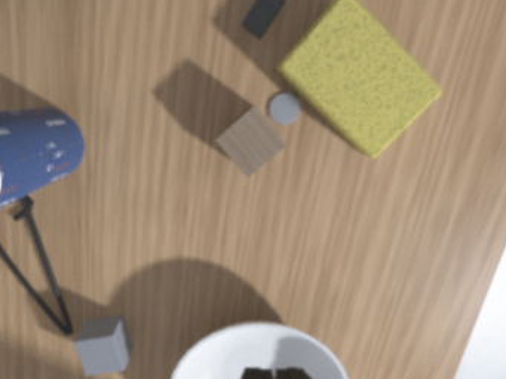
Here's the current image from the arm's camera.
Question: My fingers vs the sponge located at 358,76: how far apart, left to right? Tell me briefly.
Answer: From here, 8.1 cm to the right.

Question: Is the gripper more to the left than the coin located at 284,109 is? Return a boolean.
Answer: True

Question: Approach-axis distance from fingertips to the bowl located at 224,364, please. Tell me briefly.
Answer: 25.2 cm from the fingertips.

